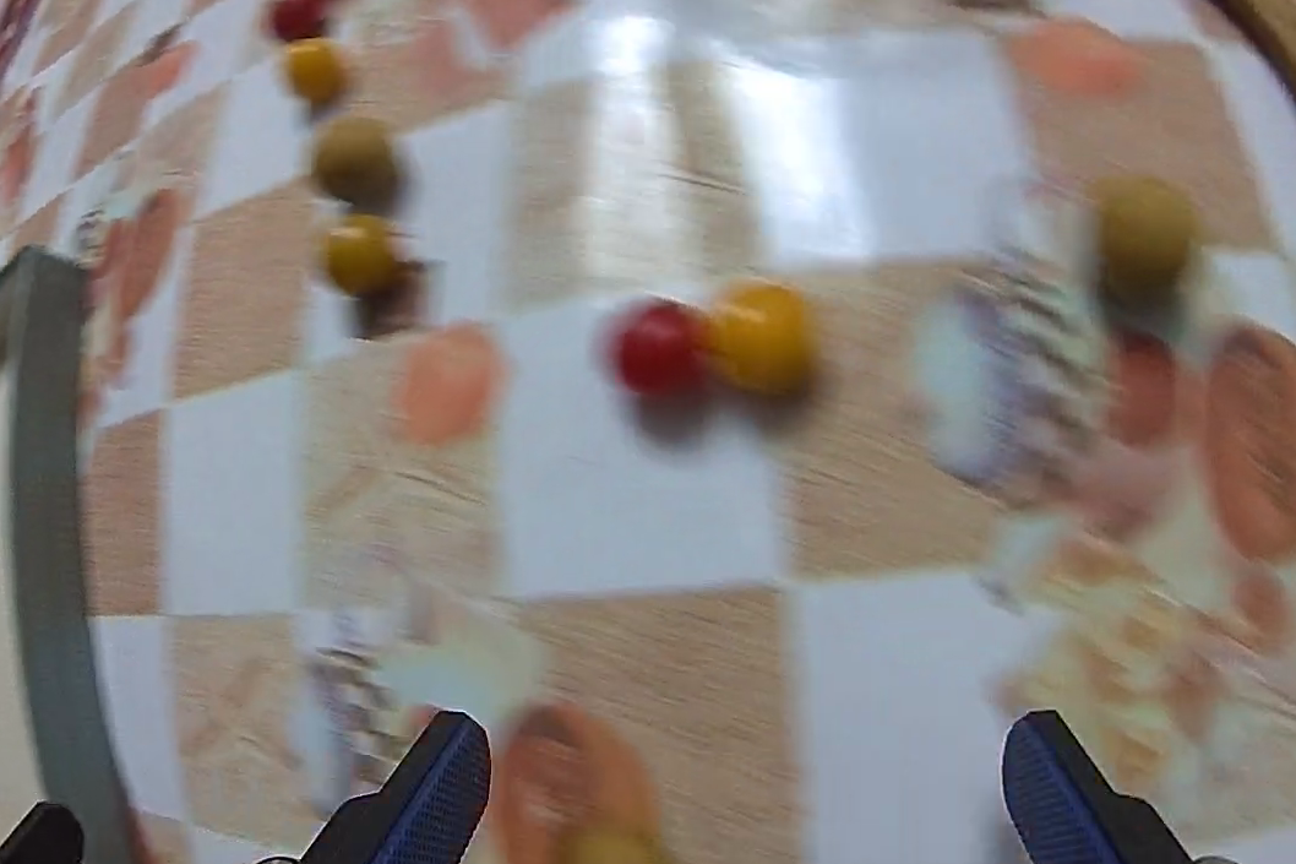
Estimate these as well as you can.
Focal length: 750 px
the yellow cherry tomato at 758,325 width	0.8 inches
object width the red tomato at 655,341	0.7 inches
